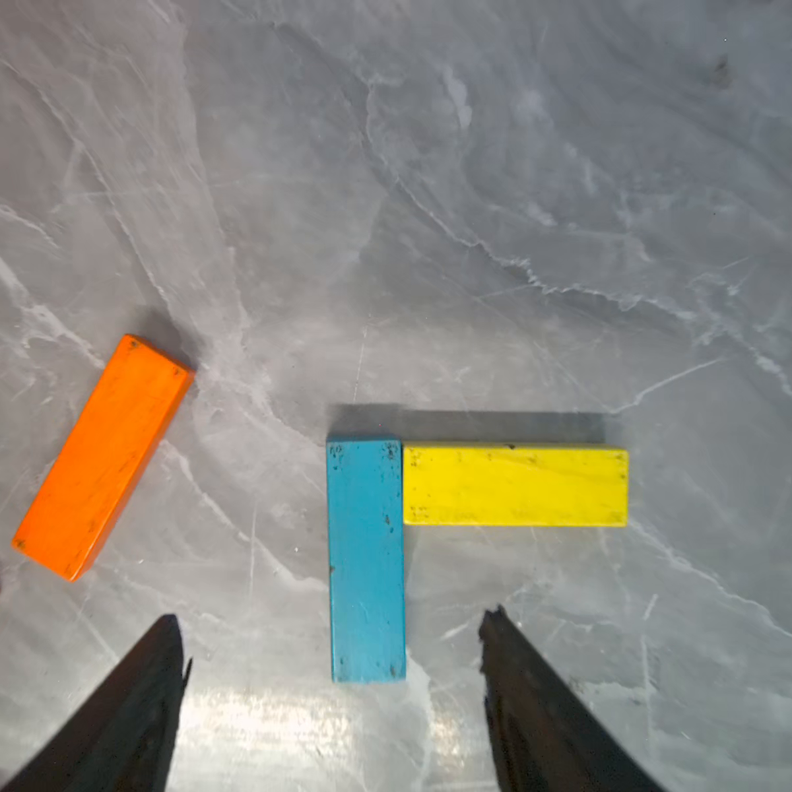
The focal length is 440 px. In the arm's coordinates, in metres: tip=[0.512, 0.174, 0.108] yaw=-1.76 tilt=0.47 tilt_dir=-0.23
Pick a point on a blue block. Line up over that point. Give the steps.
Blue block: pixel (362, 463)
Spot straight below the gripper: (332, 527)
Offset right in the image: about 0.012 m
Offset up in the image: about 0.024 m
Image right, in the arm's axes = (cos(yaw), sin(yaw)) = (cos(-1.76), sin(-1.76)) = (-0.188, -0.982)
Image up, in the arm's axes = (-sin(yaw), cos(yaw)) = (0.982, -0.188)
Move = offset right * image right + offset up * image up = 0.012 * (-0.188, -0.982) + 0.024 * (0.982, -0.188) = (0.021, -0.016) m
New position = tip + move = (0.512, 0.174) + (0.021, -0.016) = (0.533, 0.158) m
Distance to move = sqrt(0.021^2 + (-0.016)^2) = 0.026 m
Lined up already (within 0.02 m)? 0.026 >= 0.02, so no
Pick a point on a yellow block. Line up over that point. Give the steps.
Yellow block: pixel (468, 485)
Spot straight below the gripper: (332, 527)
Offset right in the image: about 0.054 m
Offset up in the image: about 0.015 m
Image right, in the arm's axes = (cos(yaw), sin(yaw)) = (cos(-1.76), sin(-1.76)) = (-0.188, -0.982)
Image up, in the arm's axes = (-sin(yaw), cos(yaw)) = (0.982, -0.188)
Move = offset right * image right + offset up * image up = 0.054 * (-0.188, -0.982) + 0.015 * (0.982, -0.188) = (0.005, -0.056) m
New position = tip + move = (0.512, 0.174) + (0.005, -0.056) = (0.517, 0.118) m
Distance to move = sqrt(0.005^2 + (-0.056)^2) = 0.056 m
Lined up already (within 0.02 m)? 0.056 >= 0.02, so no
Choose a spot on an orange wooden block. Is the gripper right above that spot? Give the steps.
Orange wooden block: pixel (129, 410)
Spot straight below the gripper: (332, 527)
Offset right in the image: about -0.079 m
Offset up in the image: about 0.042 m
Image right, in the arm's axes = (cos(yaw), sin(yaw)) = (cos(-1.76), sin(-1.76)) = (-0.188, -0.982)
Image up, in the arm's axes = (-sin(yaw), cos(yaw)) = (0.982, -0.188)
Move = offset right * image right + offset up * image up = -0.079 * (-0.188, -0.982) + 0.042 * (0.982, -0.188) = (0.056, 0.070) m
New position = tip + move = (0.512, 0.174) + (0.056, 0.070) = (0.568, 0.244) m
Distance to move = sqrt(0.056^2 + 0.070^2) = 0.090 m
Lined up (within 0.02 m)? 0.090 >= 0.02, so no
